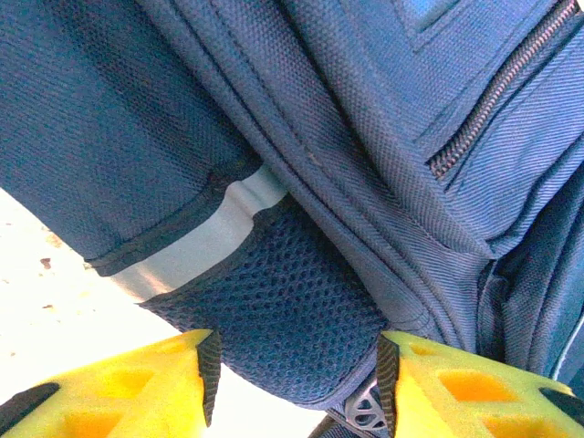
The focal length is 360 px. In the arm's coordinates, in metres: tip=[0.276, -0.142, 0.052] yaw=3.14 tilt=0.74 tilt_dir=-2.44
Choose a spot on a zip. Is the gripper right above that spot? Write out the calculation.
Zip: at (449, 155)
Where the gripper would land: (279, 342)
Gap right in the image ≈ 0.032 m
Gap up in the image ≈ 0.051 m
Image right, in the arm's axes = (cos(yaw), sin(yaw)) = (cos(3.14), sin(3.14)) = (-1.000, 0.002)
Image up, in the arm's axes = (-sin(yaw), cos(yaw)) = (-0.002, -1.000)
Move = gap right × image right + gap up × image up = 0.032 × (-1.000, 0.002) + 0.051 × (-0.002, -1.000) = (-0.032, -0.051) m
Goal = tip + move = (0.276, -0.142) + (-0.032, -0.051) = (0.244, -0.193) m
Length of the move = √((-0.032)² + (-0.051)²) = 0.060 m
Lined up (within 0.02 m)? 0.060 ≥ 0.02, so no
